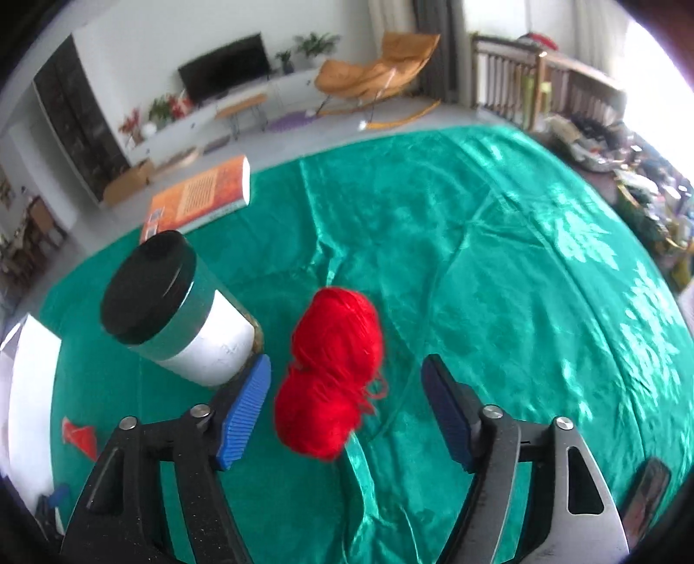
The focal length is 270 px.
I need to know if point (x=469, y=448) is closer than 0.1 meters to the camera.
Yes

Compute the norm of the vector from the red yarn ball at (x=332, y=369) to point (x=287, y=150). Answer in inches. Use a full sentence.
The straight-line distance between the red yarn ball at (x=332, y=369) and point (x=287, y=150) is 70.0 inches.

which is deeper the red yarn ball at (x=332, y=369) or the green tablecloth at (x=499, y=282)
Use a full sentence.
Ranking the red yarn ball at (x=332, y=369) and the green tablecloth at (x=499, y=282) by depth, the farther comes out as the green tablecloth.

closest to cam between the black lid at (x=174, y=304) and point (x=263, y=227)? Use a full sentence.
Looking at the black lid at (x=174, y=304) and point (x=263, y=227), the camera sits closer to the black lid at (x=174, y=304).

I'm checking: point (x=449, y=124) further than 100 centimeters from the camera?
Yes

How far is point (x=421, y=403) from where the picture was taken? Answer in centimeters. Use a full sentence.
In this image, the depth of point (x=421, y=403) is roughly 17.3 centimeters.

